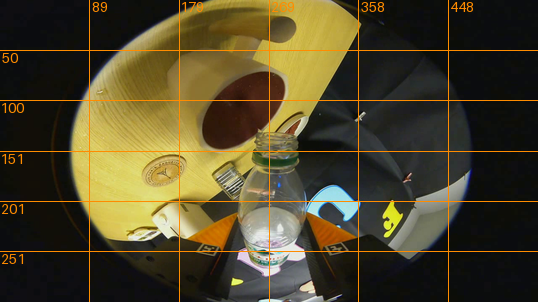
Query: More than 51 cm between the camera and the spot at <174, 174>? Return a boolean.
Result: False
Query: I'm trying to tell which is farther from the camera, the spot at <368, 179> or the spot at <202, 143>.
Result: The spot at <368, 179>
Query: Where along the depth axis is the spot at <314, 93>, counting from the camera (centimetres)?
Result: 49.6 cm
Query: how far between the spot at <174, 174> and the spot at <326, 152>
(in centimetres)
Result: 78.6 cm
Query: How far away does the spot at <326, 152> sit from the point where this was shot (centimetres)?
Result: 80.3 cm
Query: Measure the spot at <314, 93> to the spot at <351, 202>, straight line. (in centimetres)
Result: 70.1 cm
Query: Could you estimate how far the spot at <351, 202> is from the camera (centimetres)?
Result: 67.7 cm
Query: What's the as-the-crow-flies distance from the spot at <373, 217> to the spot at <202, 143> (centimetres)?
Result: 103.9 cm
